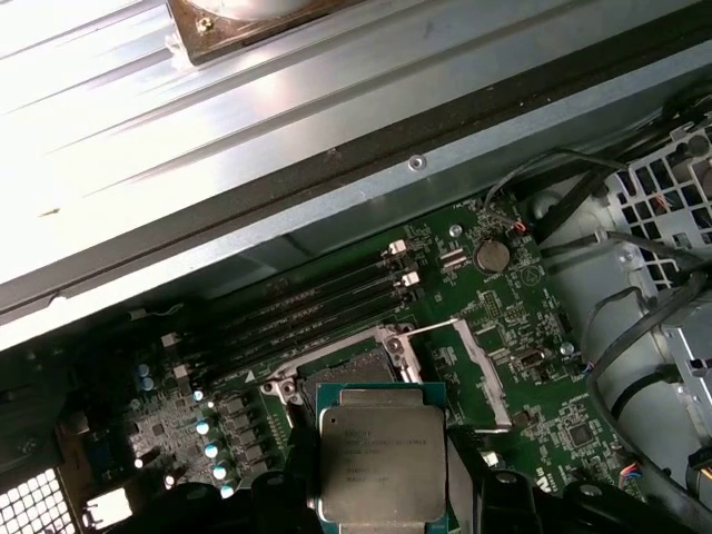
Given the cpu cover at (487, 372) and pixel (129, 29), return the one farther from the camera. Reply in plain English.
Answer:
Pixel (129, 29) lies farther out.
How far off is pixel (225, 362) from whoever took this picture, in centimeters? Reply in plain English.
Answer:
Looks like 27.6cm.
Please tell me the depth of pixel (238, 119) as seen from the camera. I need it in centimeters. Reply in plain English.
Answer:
I'd say 30.5cm.
